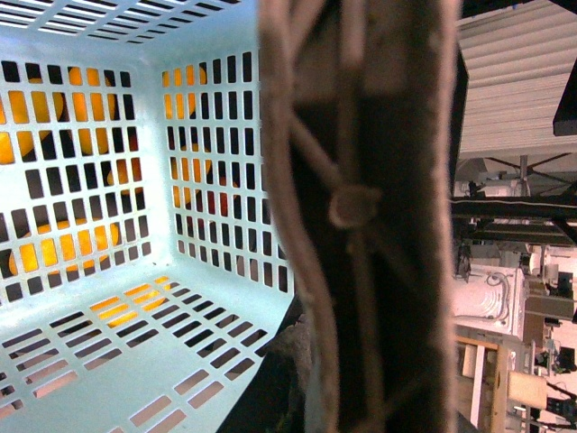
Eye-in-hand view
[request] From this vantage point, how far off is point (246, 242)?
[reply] Its depth is about 0.307 m.
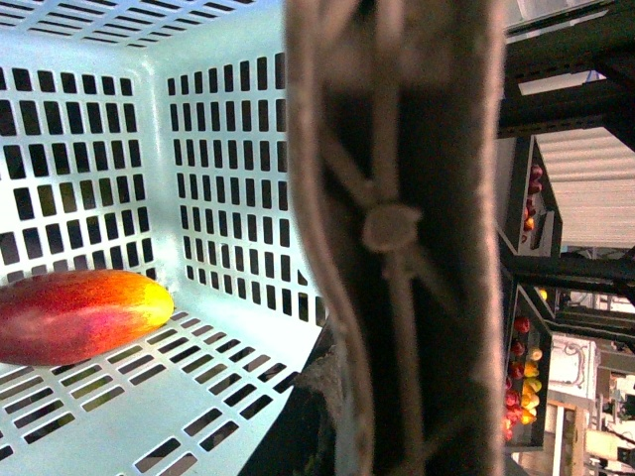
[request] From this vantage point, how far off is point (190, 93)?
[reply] Its depth is about 0.274 m.
